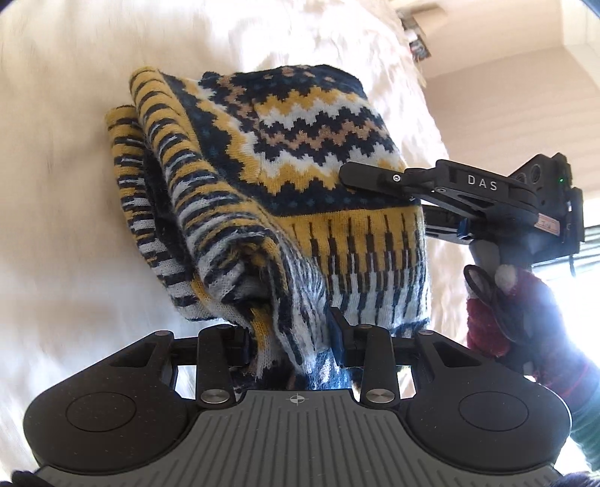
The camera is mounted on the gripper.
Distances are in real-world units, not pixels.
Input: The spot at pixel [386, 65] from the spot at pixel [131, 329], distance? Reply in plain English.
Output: Roughly 854 mm.
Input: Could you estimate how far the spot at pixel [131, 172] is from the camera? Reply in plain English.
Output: Close to 125 mm.
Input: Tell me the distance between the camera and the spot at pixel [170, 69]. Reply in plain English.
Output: It's 161 mm away.
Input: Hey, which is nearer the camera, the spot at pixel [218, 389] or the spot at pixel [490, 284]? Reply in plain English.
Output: Looks like the spot at pixel [218, 389].
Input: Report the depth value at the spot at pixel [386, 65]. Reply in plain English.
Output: I'd estimate 650 mm.
